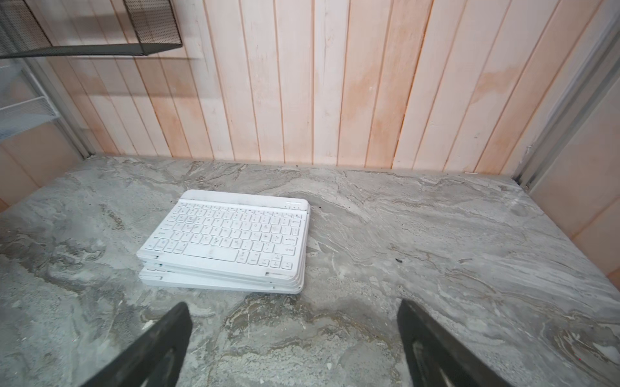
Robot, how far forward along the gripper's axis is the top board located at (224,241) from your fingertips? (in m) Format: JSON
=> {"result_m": 0.225}
